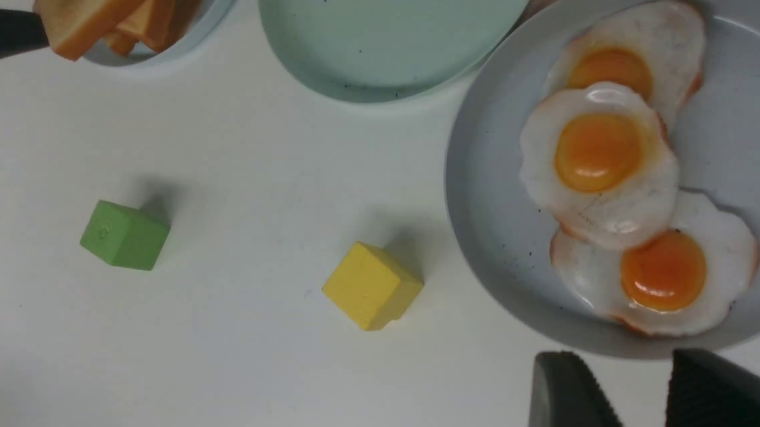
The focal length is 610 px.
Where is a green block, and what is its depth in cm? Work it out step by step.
Location: (123, 238)
Endpoints: (112, 264), (137, 209)
Span in pixels = sqrt((137 - 112)^2 + (264 - 209)^2) = 60 px
Physical span: about 4.0 cm
Distance from the camera = focal length * physical span / span in pixels = 610 * 4.0 / 60 = 40.7 cm
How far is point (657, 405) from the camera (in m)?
0.292
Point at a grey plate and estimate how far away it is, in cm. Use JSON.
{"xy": [732, 134], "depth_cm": 29.2}
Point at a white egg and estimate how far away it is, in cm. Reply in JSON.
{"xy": [601, 276], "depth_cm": 30.2}
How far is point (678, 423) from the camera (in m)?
0.114
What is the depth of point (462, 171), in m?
0.333
